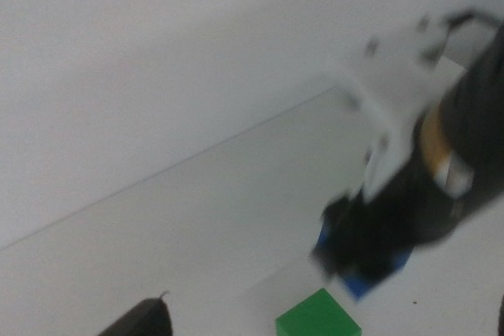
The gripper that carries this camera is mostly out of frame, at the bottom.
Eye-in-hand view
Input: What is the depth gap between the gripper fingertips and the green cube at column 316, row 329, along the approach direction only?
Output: 263 millimeters.
